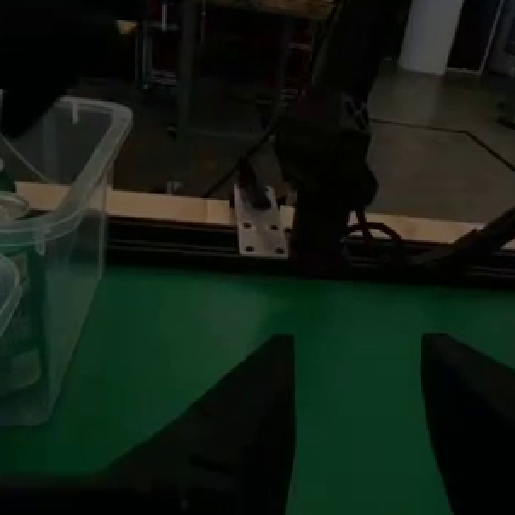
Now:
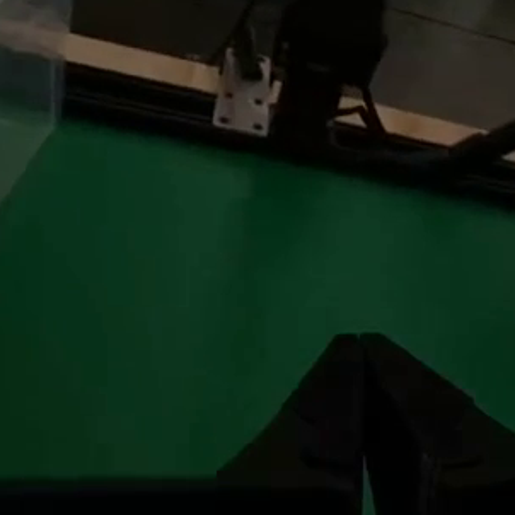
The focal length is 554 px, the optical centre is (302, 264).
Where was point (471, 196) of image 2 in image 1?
[477, 286]
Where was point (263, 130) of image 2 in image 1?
[284, 253]
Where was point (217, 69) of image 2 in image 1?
[227, 202]
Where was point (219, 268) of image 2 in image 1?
hidden
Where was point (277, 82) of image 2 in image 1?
[287, 208]
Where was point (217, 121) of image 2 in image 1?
[243, 251]
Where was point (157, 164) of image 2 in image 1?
[198, 296]
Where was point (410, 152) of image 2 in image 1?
[415, 254]
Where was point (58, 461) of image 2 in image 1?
out of view
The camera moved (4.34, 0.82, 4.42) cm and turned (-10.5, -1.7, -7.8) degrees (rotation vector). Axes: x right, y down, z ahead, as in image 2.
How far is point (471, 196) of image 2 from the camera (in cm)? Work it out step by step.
In image 1: (477, 286)
Lens distortion: small
Corrected for the turn = (477, 286) rotated by (10.5, 1.7, 7.8) degrees = (499, 209)
Shift in x = 499 − 471 = 28 px
Pixels from centre = 499 − 302 = 197 px
Depth = (focal length × move right − pixels from centre × move ahead) / shift = (554 × 4.34 − 197 × 4.42) / 28 = (2404.36 − 870.74) / 28 = 1533.62 / 28 = 54.8 cm
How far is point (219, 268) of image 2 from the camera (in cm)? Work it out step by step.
In image 1: hidden, so can't triangulate
Depth ≈ 38.2 cm
